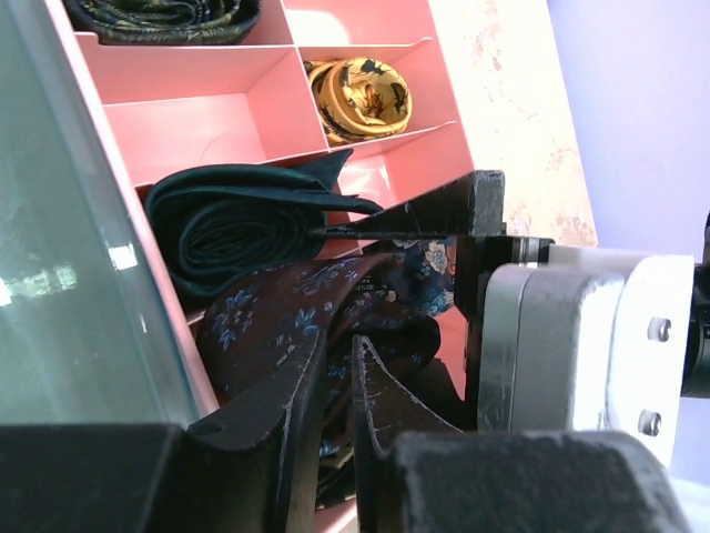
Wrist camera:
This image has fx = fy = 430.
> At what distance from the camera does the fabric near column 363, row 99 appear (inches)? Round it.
11in
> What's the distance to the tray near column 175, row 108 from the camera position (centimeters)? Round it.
26cm
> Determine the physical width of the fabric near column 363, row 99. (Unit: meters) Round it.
0.05m
